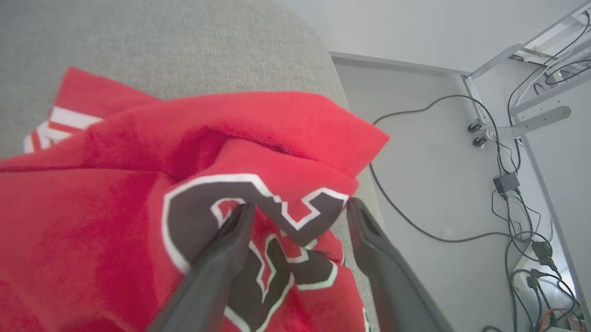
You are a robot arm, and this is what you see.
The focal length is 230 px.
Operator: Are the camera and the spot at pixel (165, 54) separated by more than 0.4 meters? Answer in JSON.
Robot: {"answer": false}
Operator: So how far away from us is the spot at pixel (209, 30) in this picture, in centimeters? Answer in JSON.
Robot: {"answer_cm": 24}
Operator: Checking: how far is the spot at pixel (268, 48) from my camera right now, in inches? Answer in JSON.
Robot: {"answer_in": 9}
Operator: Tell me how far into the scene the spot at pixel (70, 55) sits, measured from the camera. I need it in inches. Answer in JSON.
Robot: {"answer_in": 7}
